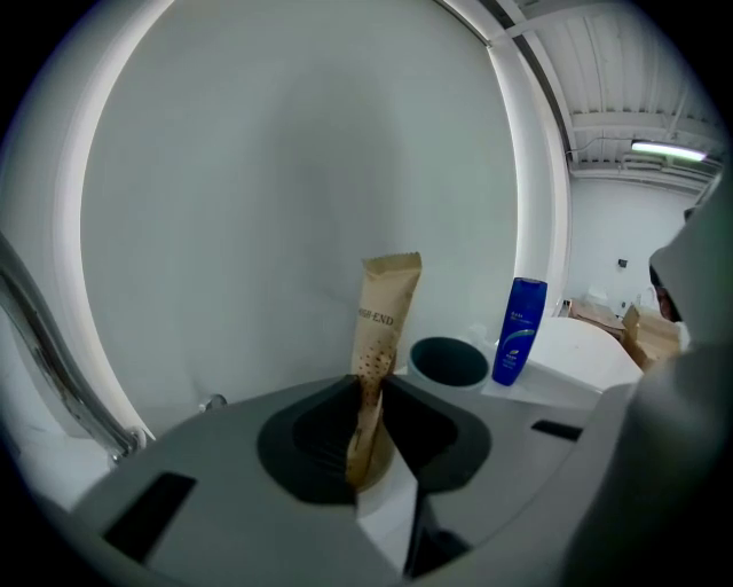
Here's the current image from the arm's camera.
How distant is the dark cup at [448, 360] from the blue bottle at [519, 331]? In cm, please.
13.9
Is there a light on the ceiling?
Yes, a lit light is on the ceiling at the right.
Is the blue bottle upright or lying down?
Upright
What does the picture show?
A gripper holds a tan packet in front of a mirror-like panel with a glowing edge, with a dark-lined cup and a blue bottle nearby.
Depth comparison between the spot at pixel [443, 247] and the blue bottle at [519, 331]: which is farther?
spot at pixel [443, 247]
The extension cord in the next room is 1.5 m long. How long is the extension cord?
The extension cord is 1.5 m long.
